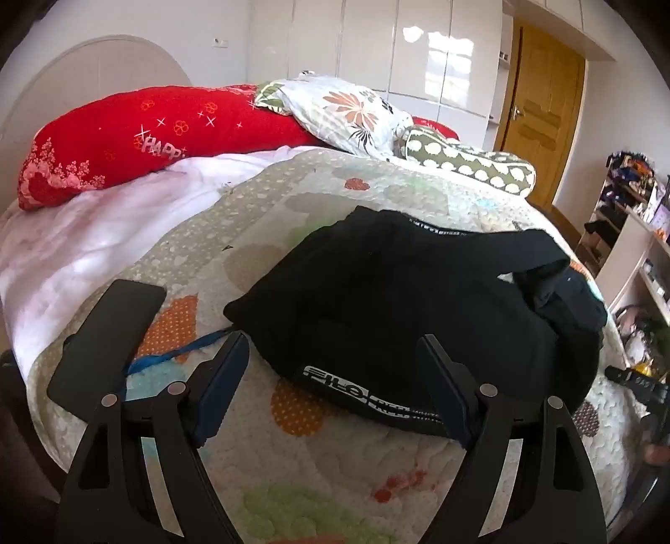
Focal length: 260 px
which is deeper the red pillow at (159, 134) or the green bolster at (468, 162)
Use a full sentence. Of the red pillow at (159, 134) and the green bolster at (468, 162), the one with the larger depth is the green bolster.
which is deeper the floral pillow at (351, 112) or the quilted bedspread at (293, 201)
Use a full sentence. Of the floral pillow at (351, 112) and the quilted bedspread at (293, 201), the one with the larger depth is the floral pillow.
which is deeper point (317, 150) or point (399, 371)
Use a full sentence. Of point (317, 150) and point (399, 371), the one with the larger depth is point (317, 150).
which is deeper point (305, 283) or point (460, 383)
Use a full sentence. Of point (305, 283) and point (460, 383), the one with the larger depth is point (305, 283).
which is deeper point (281, 137) or point (127, 221)
Use a full sentence. Of point (281, 137) and point (127, 221), the one with the larger depth is point (281, 137).
Estimate the camera's range to point (529, 188). I need it in inches. Roughly is fine. Use a full sentence. From where the picture was taken, point (529, 188) is about 21 inches away.
